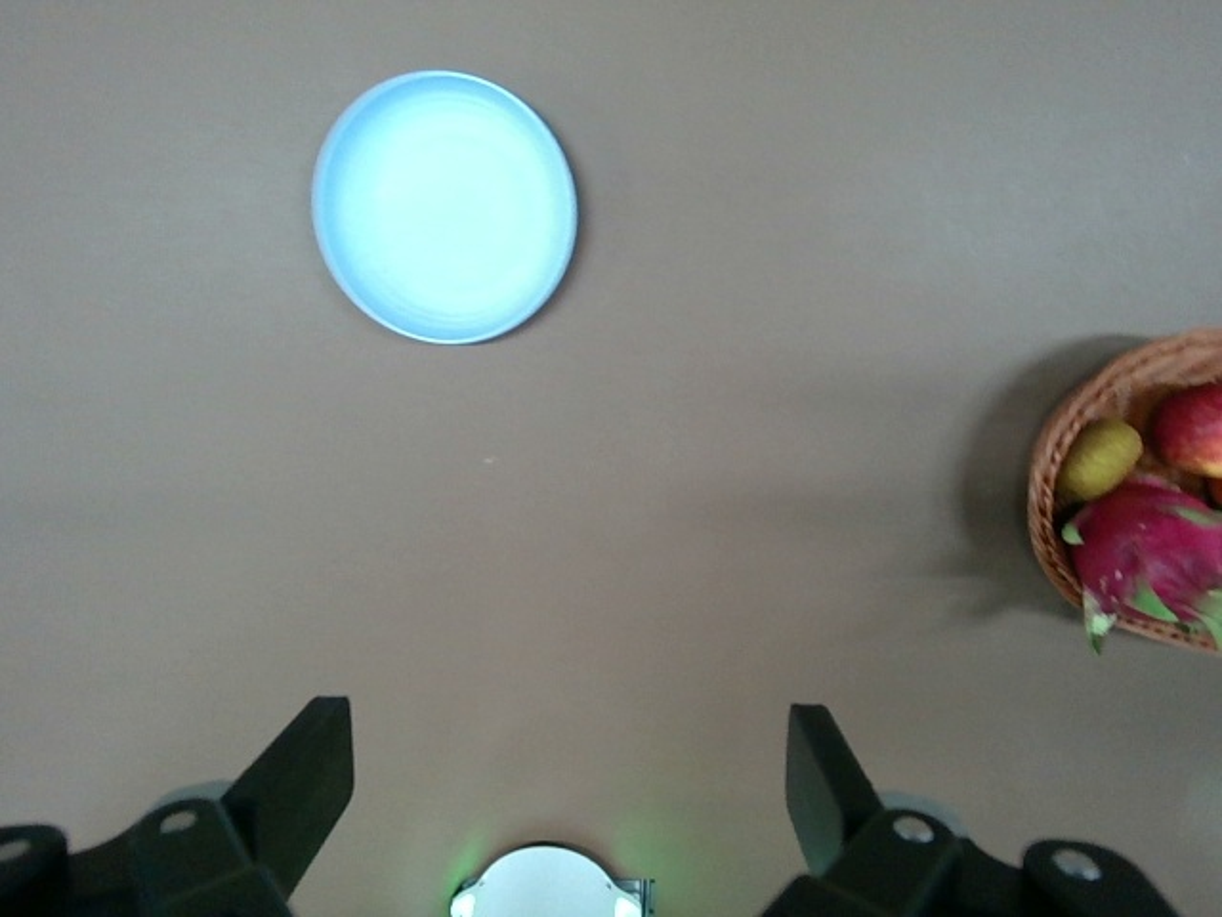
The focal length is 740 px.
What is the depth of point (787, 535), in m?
0.649
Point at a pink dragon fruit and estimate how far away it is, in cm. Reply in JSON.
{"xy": [1142, 543], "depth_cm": 52.4}
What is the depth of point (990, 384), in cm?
61.5
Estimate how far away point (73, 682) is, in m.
0.691
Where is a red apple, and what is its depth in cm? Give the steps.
Location: (1186, 428)
Edges: (1185, 390), (1185, 469)
Apparent size = 469 − 390 = 79 px
Actual size ≈ 6.0 cm
Depth = focal length × actual size / apparent size = 740 × 6.0 / 79 = 56.2 cm
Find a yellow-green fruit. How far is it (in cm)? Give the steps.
Location: (1104, 449)
Edges: (1074, 500), (1124, 423)
Apparent size = √((1124 − 1074)² + (500 − 423)²) = 92 px
Actual size ≈ 6.8 cm
Depth = focal length × actual size / apparent size = 740 × 6.8 / 92 = 54.7 cm
